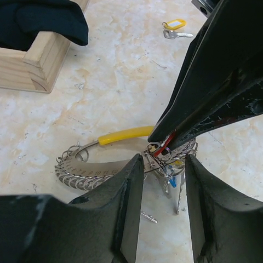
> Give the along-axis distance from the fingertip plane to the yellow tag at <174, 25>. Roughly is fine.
Roughly 32 cm.
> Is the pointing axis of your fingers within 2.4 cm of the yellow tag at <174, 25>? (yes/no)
No.
